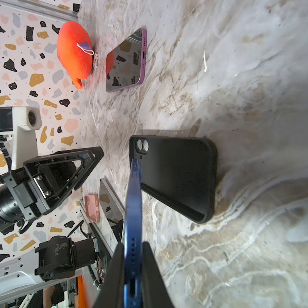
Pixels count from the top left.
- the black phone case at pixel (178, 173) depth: 192 mm.
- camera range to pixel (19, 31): 592 mm.
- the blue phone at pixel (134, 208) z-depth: 78 mm.
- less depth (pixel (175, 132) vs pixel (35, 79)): Pixel (175, 132).
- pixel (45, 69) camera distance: 649 mm.
